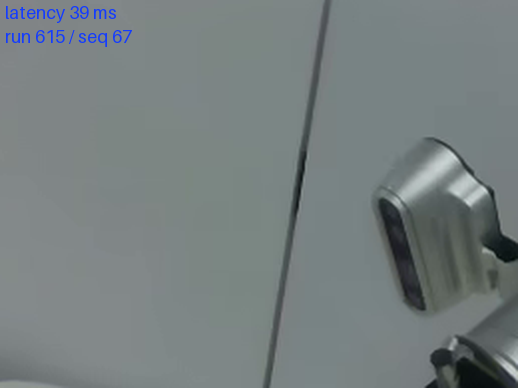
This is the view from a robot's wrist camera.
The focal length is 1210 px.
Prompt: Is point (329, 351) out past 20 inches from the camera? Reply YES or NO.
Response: YES.

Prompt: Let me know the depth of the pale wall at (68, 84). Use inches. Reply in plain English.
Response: Around 34.4 inches.

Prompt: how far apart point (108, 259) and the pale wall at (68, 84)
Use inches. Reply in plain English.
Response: Best guess: 5.1 inches.

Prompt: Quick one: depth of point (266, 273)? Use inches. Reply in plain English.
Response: The depth is 33.8 inches.

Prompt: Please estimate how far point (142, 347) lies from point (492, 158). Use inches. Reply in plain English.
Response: The distance is about 11.0 inches.

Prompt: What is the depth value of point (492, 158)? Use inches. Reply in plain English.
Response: Somewhere near 32.3 inches.

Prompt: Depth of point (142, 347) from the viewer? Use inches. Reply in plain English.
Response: 34.7 inches from the camera.

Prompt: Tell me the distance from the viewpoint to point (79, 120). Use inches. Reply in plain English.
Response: Close to 34.5 inches.

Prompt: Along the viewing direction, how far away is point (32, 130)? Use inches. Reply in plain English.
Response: Its depth is about 34.8 inches.

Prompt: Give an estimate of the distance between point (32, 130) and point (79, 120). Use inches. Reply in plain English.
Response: The distance is about 1.4 inches.

